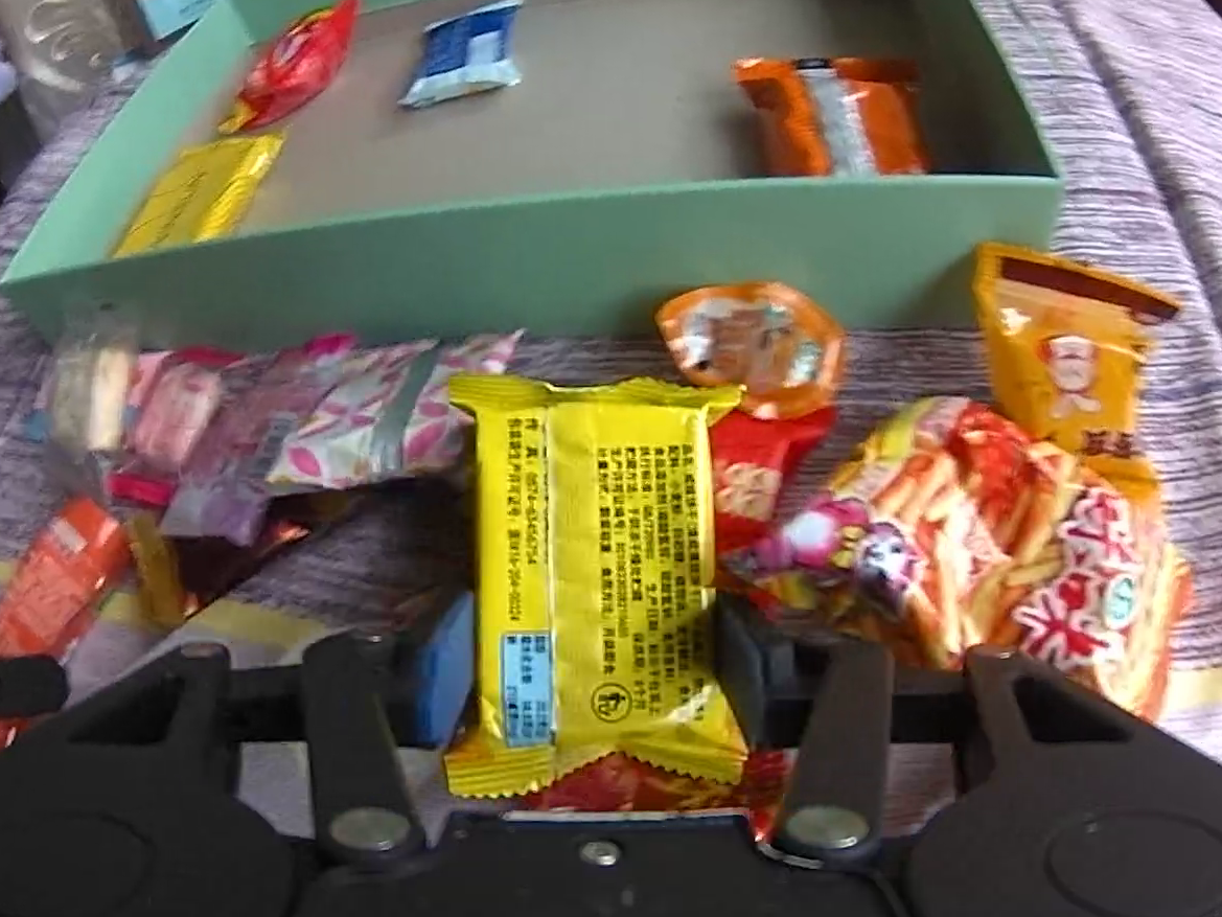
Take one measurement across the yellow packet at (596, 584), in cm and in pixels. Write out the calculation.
True size ≈ 6.9 cm
Edges: (595, 763), (599, 387)
Size in pixels = sqrt((599 - 595)^2 + (763 - 387)^2) = 376 px
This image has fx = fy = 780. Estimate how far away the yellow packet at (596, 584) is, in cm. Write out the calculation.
Depth = focal length * true size / size in pixels = 780 * 6.9 / 376 = 14.3 cm
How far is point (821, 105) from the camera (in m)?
0.24
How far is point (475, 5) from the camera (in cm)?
37.8
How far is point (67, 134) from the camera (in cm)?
41.8
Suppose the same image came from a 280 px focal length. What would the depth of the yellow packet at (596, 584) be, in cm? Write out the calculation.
Depth = focal length * true size / size in pixels = 280 * 6.9 / 376 = 5.1 cm
